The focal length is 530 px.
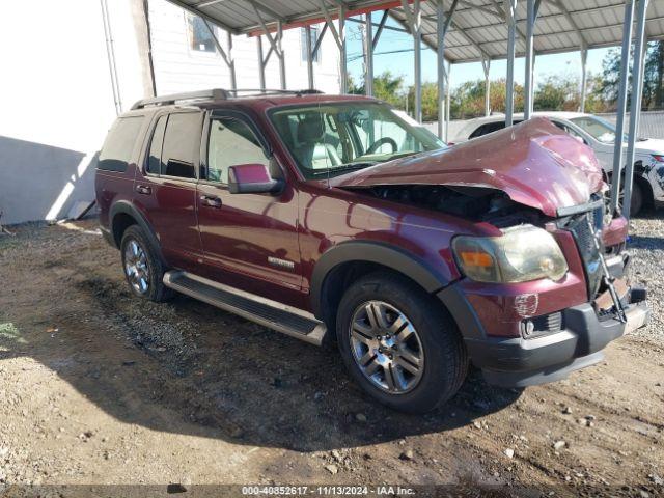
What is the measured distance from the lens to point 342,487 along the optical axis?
8.85 ft

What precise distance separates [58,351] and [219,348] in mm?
1378

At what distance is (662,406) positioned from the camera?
128 inches

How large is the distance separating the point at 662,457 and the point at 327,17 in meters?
9.58

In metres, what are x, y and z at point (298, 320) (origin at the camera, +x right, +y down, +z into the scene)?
(-0.24, 0.50, 3.75)

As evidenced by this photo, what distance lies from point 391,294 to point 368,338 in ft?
1.26

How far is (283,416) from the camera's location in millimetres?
3346

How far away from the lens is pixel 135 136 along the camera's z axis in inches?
212

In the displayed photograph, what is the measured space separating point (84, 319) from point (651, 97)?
3057 cm

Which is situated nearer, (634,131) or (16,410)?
(16,410)

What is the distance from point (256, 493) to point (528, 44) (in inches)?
311

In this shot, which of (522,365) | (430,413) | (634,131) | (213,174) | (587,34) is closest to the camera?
(522,365)

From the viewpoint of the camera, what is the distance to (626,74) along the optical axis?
645cm

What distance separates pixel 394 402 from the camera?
10.6ft

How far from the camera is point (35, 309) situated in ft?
18.7

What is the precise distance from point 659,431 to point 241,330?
3.19 meters

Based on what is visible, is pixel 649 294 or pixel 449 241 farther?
pixel 649 294

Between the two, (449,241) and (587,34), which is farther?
(587,34)

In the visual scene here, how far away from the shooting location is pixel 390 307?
10.3 ft

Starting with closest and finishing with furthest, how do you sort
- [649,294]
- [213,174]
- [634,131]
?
[213,174]
[649,294]
[634,131]

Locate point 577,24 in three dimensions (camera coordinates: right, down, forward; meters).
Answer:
(6.90, -6.32, 14.98)

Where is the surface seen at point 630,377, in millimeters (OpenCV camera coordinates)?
(2031, 872, 3625)

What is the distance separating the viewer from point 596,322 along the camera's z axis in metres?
2.84
